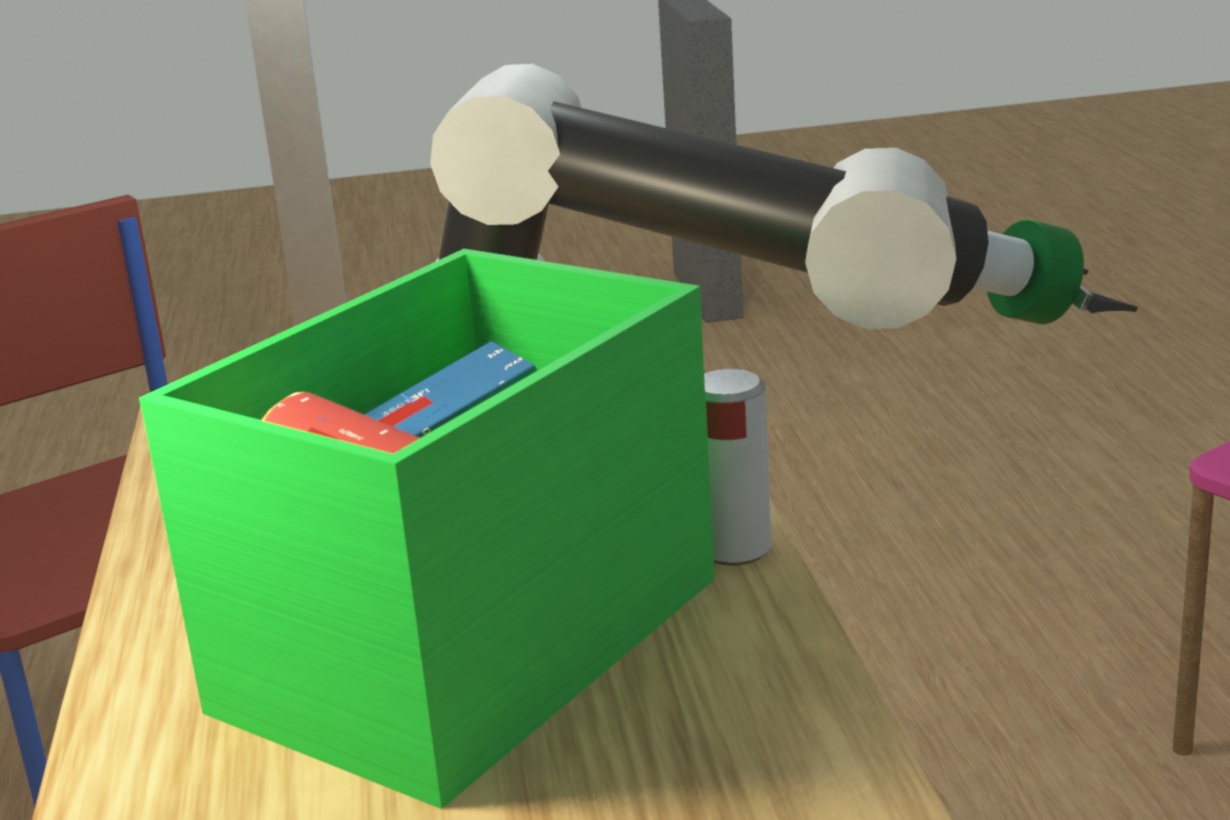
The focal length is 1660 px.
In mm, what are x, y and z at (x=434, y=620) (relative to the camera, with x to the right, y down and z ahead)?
(-99, 116, 913)

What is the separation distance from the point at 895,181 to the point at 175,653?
2.007ft

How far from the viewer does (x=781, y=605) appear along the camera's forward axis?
113.2 cm

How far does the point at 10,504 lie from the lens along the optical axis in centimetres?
237.6

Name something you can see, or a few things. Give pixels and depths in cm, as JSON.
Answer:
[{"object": "can", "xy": [738, 466], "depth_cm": 115.2}]

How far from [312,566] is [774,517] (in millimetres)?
431

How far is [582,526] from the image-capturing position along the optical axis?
1.019 metres

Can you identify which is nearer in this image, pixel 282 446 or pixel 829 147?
pixel 282 446

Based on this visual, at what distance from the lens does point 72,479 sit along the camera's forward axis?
2.441 m

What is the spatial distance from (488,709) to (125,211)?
1619 millimetres

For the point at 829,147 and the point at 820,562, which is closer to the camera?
the point at 820,562

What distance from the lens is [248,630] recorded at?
0.994 meters

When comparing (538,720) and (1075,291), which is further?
(1075,291)

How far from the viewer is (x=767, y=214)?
1266 mm

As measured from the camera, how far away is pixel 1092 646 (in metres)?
2.680

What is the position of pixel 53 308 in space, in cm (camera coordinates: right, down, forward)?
(-80.2, -14.5, 236.4)

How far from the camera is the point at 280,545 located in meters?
0.945

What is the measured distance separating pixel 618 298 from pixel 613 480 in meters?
0.142
